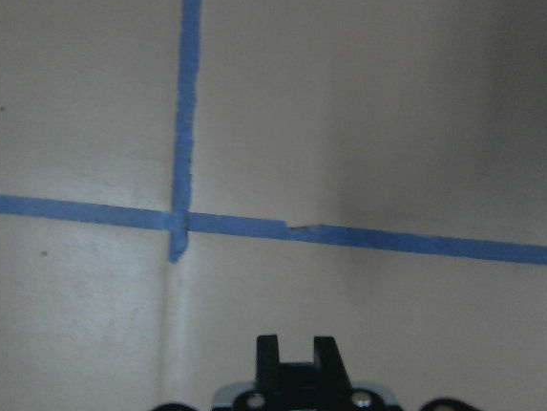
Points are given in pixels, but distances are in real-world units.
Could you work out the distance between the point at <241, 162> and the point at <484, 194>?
12.5 centimetres
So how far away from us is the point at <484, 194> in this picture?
22.7 centimetres
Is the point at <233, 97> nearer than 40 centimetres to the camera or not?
yes
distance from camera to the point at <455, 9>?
21.2 centimetres
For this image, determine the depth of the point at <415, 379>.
24.5 centimetres
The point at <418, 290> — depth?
23.6 centimetres
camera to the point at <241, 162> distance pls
22.4 centimetres
